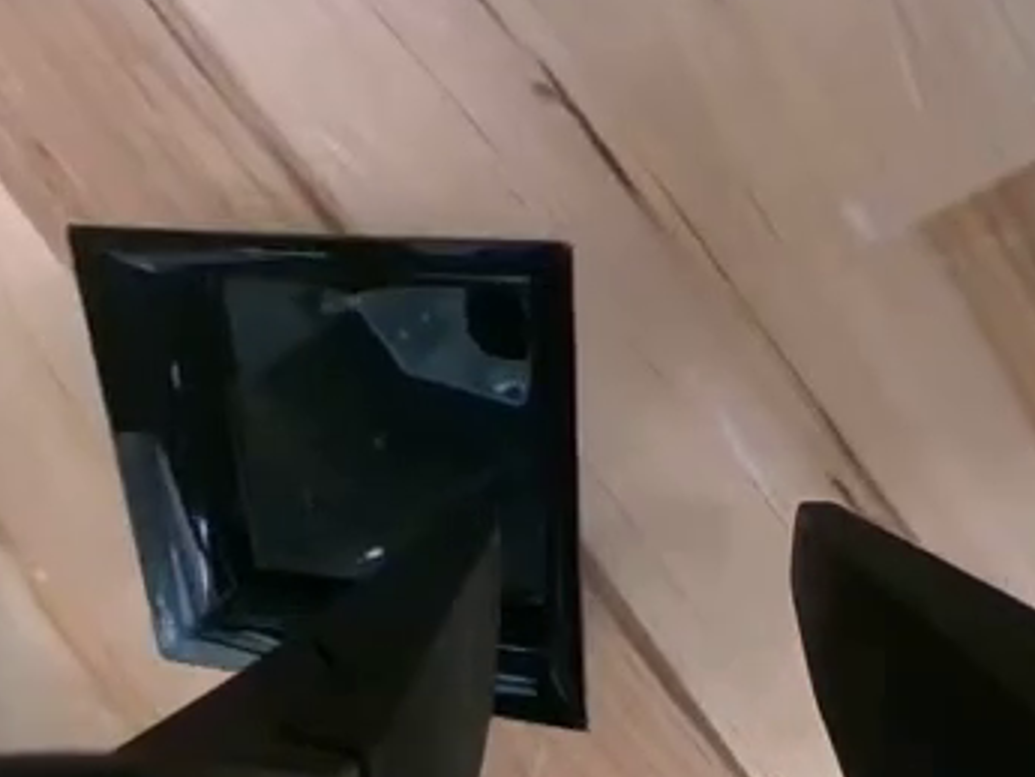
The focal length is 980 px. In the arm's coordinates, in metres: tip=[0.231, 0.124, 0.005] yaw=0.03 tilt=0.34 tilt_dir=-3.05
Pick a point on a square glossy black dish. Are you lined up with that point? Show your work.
Square glossy black dish: at (337, 445)
Where the gripper would land: (692, 486)
Offset right in the picture ≈ -0.047 m
Offset up in the picture ≈ 0.000 m
Picture right, in the arm's axes = (cos(yaw), sin(yaw)) = (cos(0.03), sin(0.03)) = (1.000, 0.030)
Picture up, in the arm's axes = (-sin(yaw), cos(yaw)) = (-0.030, 1.000)
Move = offset right · picture right + offset up · picture up = -0.047 · (1.000, 0.030) + 0.000 · (-0.030, 1.000) = (-0.047, -0.001) m
New position = tip + move = (0.231, 0.124) + (-0.047, -0.001) = (0.184, 0.123) m
Distance to move = √((-0.047)² + (-0.001)²) = 0.047 m
Lined up (within 0.02 m)? 0.047 ≥ 0.02, so no
